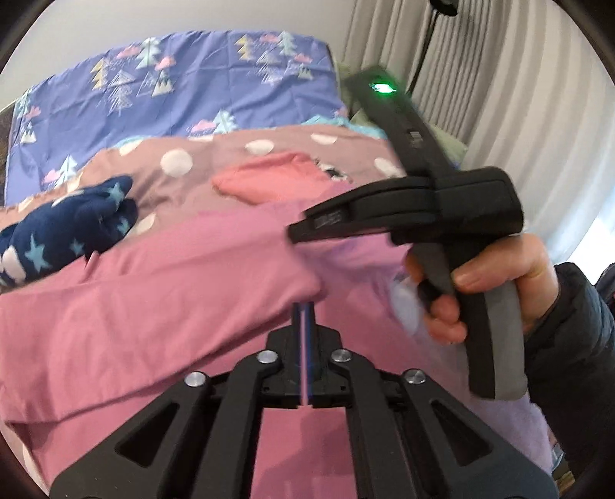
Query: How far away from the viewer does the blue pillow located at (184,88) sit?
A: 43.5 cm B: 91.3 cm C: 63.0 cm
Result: C
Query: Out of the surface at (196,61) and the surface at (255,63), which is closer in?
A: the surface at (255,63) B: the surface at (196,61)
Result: B
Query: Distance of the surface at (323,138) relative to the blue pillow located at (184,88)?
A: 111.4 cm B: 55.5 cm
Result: B
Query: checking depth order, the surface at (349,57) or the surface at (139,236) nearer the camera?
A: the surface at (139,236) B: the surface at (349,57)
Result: A
